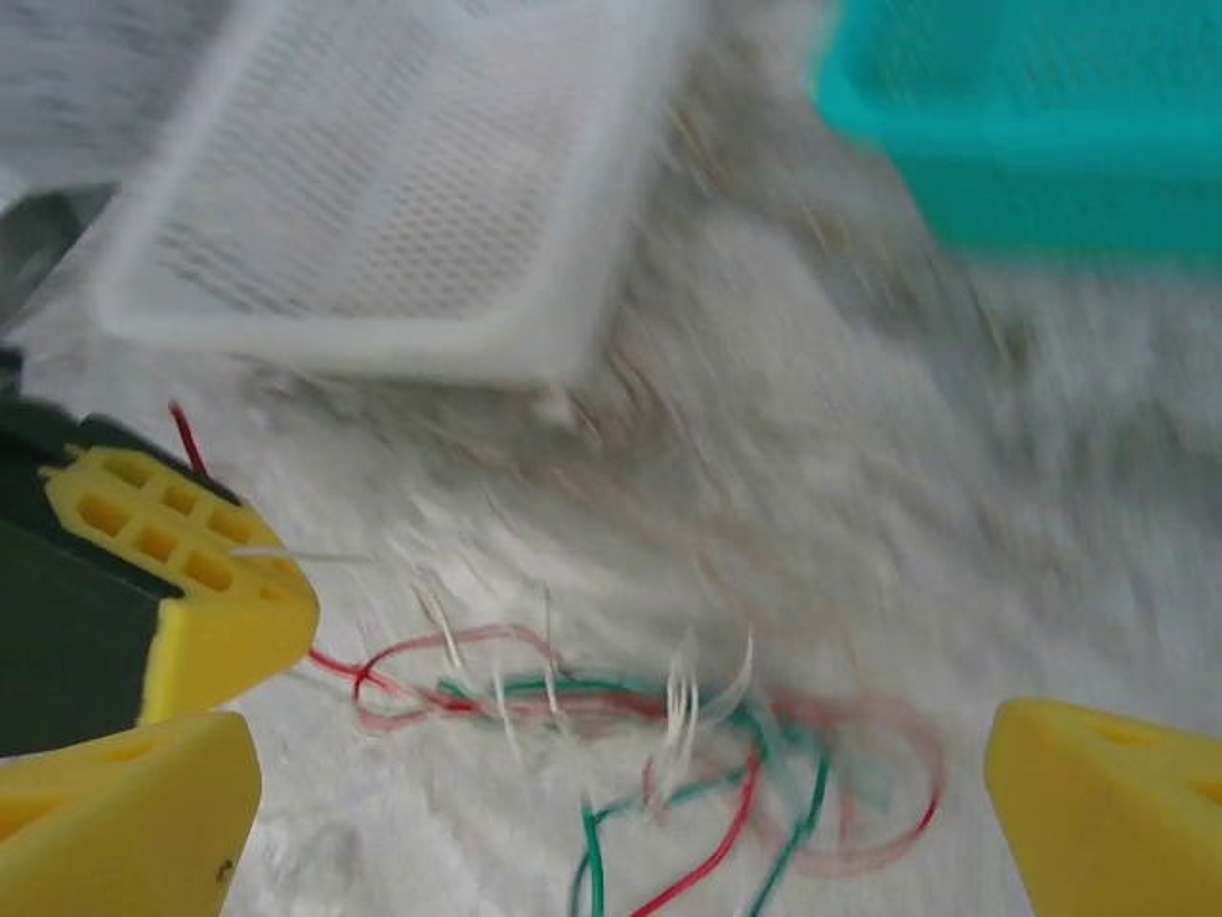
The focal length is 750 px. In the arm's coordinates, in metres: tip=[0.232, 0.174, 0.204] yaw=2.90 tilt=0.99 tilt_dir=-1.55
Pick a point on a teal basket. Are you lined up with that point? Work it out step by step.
Teal basket: pixel (1045, 125)
Where the gripper would land, going straight down: (830, 813)
Offset right in the image ~ 0.099 m
Offset up in the image ~ 0.164 m
Image right, in the arm's axes = (cos(yaw), sin(yaw)) = (cos(2.90), sin(2.90)) = (-0.971, 0.239)
Image up, in the arm's axes = (-sin(yaw), cos(yaw)) = (-0.239, -0.971)
Move = offset right * image right + offset up * image up = 0.099 * (-0.971, 0.239) + 0.164 * (-0.239, -0.971) = (-0.135, -0.136) m
Goal = tip + move = (0.232, 0.174) + (-0.135, -0.136) = (0.097, 0.038) m
Length of the move = sqrt((-0.135)**2 + (-0.136)**2) = 0.192 m
Lined up (within 0.02 m)? 0.192 >= 0.02, so no
